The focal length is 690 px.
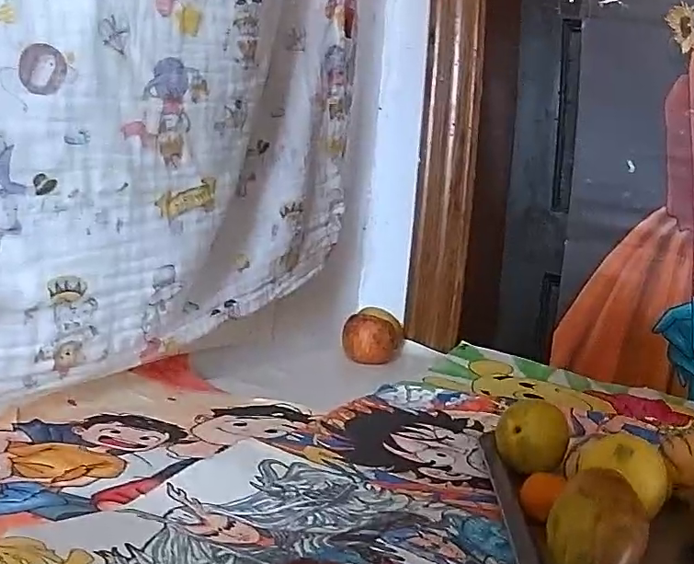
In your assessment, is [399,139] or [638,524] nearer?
[638,524]

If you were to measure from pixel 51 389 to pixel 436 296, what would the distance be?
558 millimetres

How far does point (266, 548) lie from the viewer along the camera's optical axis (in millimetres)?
293

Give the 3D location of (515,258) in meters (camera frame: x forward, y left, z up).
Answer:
(1.071, -0.267, 0.045)

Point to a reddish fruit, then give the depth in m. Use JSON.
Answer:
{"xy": [371, 334], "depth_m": 0.787}

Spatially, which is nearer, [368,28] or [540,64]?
[368,28]

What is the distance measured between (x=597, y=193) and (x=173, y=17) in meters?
0.741

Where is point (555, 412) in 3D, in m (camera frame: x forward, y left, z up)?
(0.455, -0.146, -0.086)

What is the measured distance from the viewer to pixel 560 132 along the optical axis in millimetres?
1039

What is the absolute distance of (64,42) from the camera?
1.304 feet

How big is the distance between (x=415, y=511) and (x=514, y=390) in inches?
16.16

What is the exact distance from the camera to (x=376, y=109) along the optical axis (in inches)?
36.03

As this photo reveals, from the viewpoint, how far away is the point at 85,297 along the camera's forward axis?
1.440 feet

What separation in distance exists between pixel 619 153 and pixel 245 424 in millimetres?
775

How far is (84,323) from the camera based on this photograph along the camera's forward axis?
17.38 inches

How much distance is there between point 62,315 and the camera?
422mm

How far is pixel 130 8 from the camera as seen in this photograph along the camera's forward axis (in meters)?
0.447

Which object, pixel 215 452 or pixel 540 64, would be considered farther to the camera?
pixel 540 64
